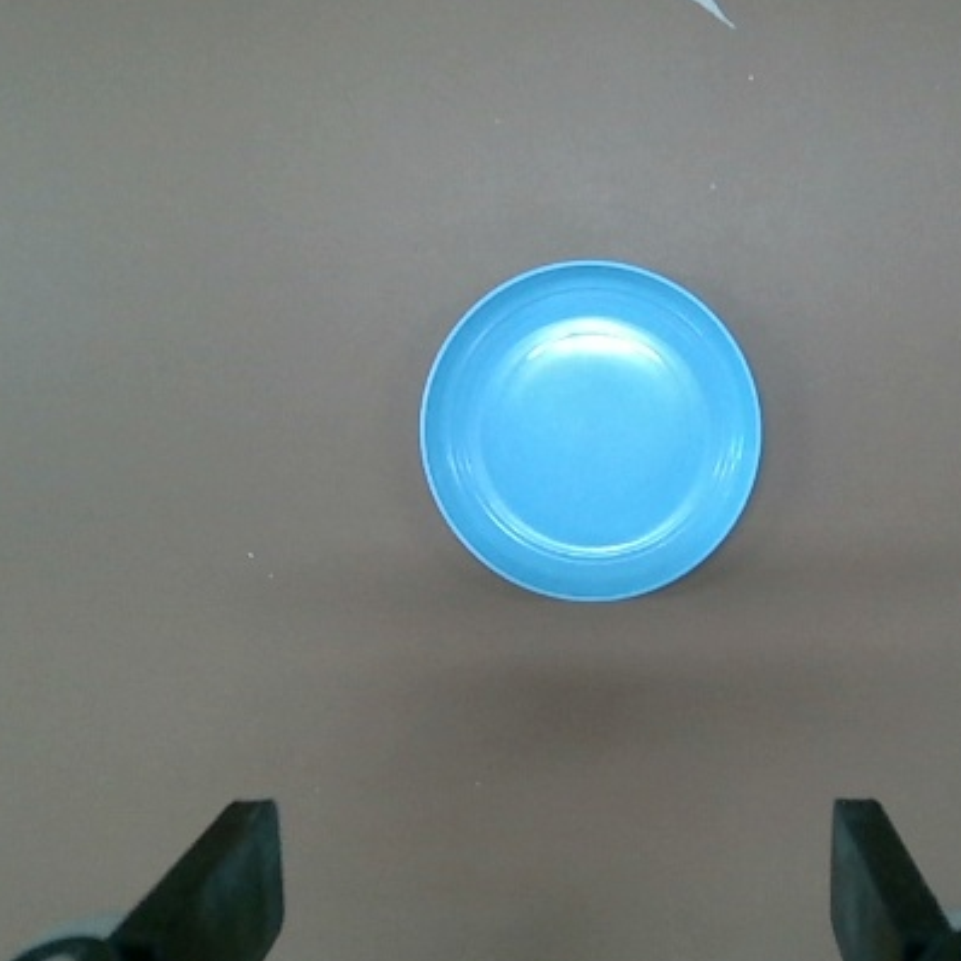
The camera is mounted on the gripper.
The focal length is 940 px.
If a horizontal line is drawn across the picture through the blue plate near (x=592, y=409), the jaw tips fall below it.
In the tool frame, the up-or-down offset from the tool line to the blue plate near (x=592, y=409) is 6.2 centimetres up.
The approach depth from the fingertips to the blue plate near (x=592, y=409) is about 39.9 centimetres.
